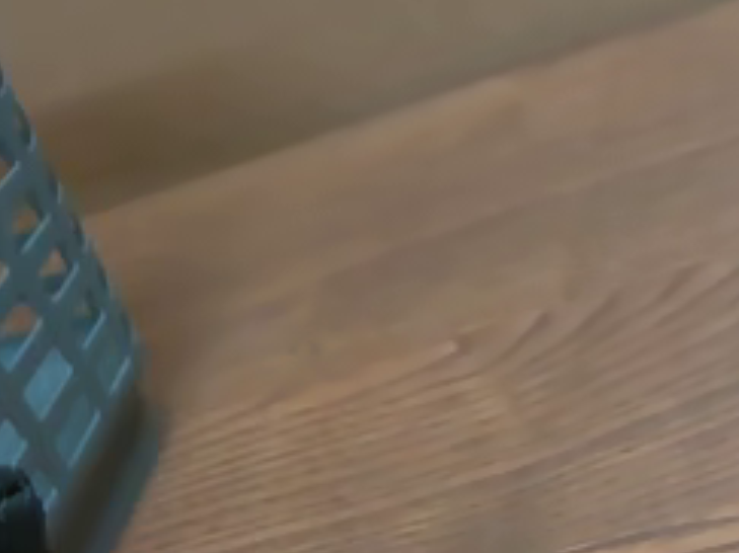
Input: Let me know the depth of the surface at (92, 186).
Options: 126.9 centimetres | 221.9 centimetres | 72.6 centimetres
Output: 72.6 centimetres
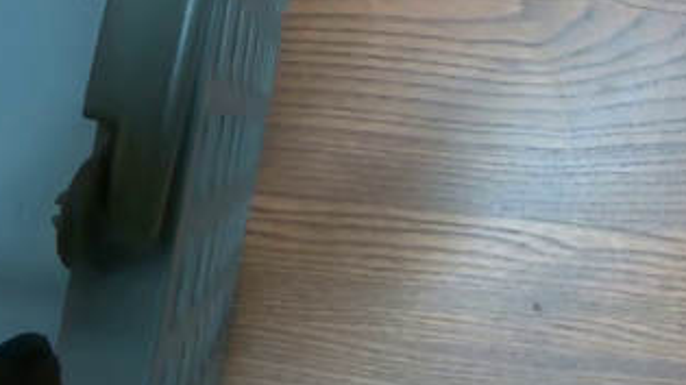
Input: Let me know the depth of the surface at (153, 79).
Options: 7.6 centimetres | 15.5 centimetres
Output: 15.5 centimetres
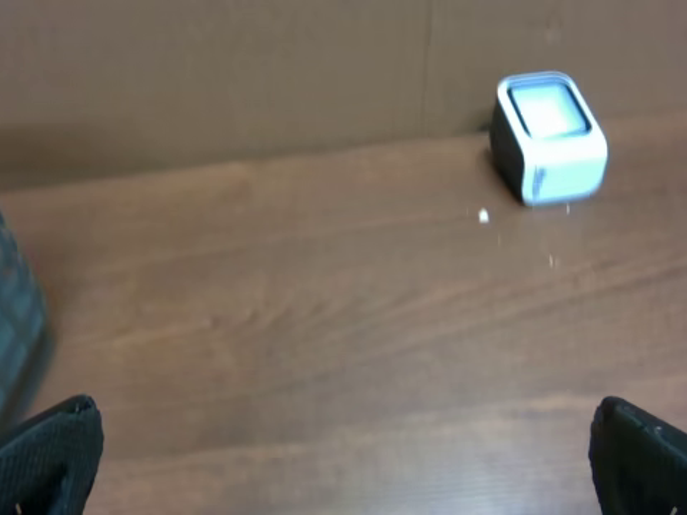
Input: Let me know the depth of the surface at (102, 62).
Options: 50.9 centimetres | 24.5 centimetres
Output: 50.9 centimetres
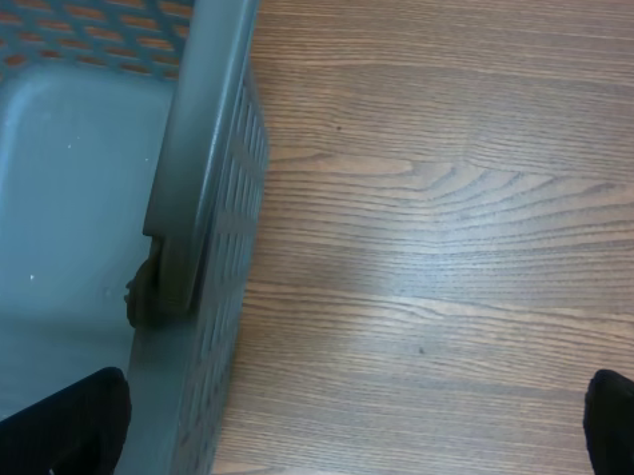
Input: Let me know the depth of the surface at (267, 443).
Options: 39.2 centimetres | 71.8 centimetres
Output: 39.2 centimetres
